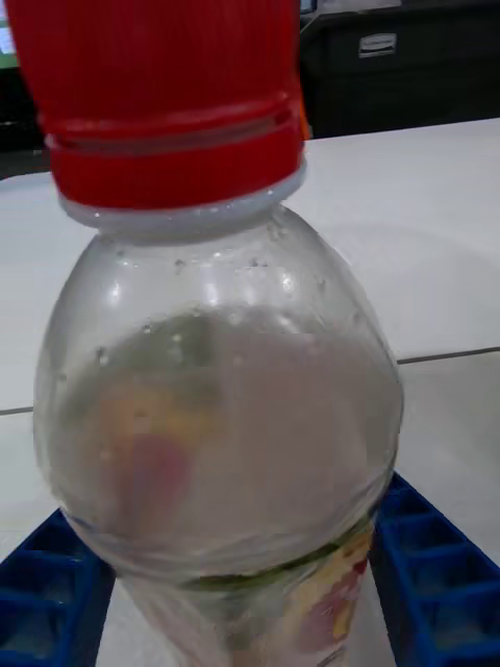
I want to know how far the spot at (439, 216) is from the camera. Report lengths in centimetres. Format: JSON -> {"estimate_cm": 45.9}
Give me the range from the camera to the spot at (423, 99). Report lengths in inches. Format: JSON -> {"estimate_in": 60.3}
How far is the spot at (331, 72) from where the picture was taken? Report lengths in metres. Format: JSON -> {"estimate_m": 1.489}
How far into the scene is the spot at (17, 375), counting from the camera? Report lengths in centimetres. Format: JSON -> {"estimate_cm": 31.6}
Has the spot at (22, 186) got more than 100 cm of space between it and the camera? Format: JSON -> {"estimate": false}
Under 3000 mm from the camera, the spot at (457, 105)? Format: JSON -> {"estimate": true}
